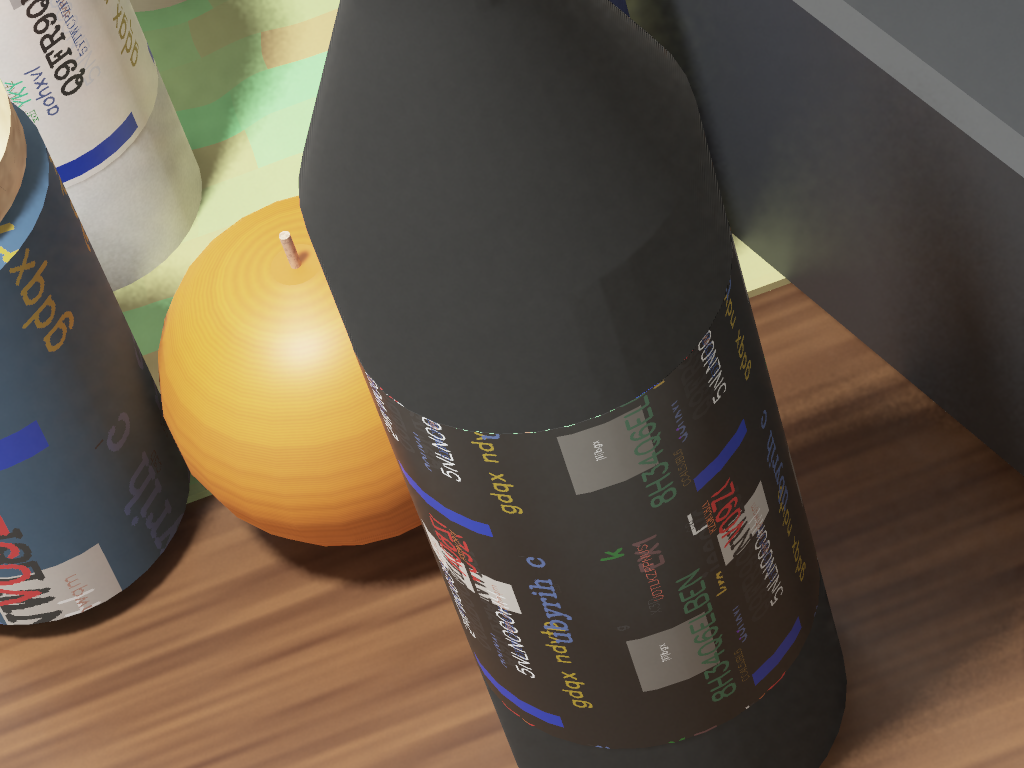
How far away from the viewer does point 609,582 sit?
0.78 meters

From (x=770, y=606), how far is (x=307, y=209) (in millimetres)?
143

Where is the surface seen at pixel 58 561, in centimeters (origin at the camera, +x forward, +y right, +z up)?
(90.6, -10.3, -4.0)

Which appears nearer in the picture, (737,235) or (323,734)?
(323,734)

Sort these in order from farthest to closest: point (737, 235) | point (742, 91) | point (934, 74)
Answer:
point (737, 235) → point (742, 91) → point (934, 74)

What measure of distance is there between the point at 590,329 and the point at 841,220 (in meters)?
0.18

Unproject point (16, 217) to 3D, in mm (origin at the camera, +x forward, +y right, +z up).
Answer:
(844, -105, 35)

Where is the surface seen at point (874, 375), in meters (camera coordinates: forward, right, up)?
(0.926, 0.084, 0.002)

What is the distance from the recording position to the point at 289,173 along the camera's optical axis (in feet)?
3.28

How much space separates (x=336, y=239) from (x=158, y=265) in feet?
0.89

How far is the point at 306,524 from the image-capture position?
2.917ft

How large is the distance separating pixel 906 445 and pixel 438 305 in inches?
8.71

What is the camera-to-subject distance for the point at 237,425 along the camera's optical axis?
87.6 cm

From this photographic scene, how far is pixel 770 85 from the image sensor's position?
87.6cm

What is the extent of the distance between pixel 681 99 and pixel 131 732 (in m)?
0.25

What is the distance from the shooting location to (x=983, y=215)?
0.82 metres

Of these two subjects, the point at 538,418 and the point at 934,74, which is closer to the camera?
the point at 538,418

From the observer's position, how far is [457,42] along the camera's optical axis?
0.69 m

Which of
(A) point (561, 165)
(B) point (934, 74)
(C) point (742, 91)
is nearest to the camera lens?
(A) point (561, 165)

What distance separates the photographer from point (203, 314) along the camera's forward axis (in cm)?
88.4

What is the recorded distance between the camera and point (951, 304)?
86.8cm

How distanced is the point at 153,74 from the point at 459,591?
21.2cm

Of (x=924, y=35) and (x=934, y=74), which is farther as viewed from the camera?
(x=924, y=35)
